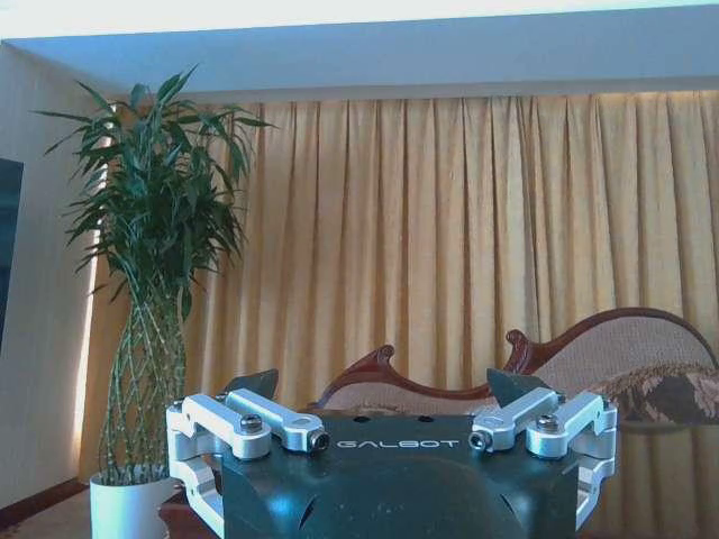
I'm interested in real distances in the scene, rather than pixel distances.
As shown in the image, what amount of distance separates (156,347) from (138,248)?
1.394 ft

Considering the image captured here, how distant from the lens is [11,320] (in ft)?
6.850

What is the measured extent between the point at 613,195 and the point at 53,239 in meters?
3.064

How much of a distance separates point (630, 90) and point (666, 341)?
1519 millimetres

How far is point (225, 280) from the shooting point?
2.584 m

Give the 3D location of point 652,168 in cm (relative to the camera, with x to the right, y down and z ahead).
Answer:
(162.9, -59.3, 245.9)

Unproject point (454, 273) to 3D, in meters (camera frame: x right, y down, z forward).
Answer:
(0.515, -0.008, 2.453)

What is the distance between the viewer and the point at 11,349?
6.872 feet

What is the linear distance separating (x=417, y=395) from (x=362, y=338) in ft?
2.123

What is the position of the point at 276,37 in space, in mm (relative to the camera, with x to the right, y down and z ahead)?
(-379, -1064, 1971)

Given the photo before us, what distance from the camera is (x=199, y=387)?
242.8 cm

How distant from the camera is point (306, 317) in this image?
2526 millimetres

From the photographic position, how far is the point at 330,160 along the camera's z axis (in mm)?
2617

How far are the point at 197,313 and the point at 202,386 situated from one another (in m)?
0.414

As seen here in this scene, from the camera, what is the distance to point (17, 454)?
6.965ft

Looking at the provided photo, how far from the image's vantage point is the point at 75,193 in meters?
2.462

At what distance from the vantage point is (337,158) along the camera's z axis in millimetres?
2615

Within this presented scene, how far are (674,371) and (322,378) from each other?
1.619m
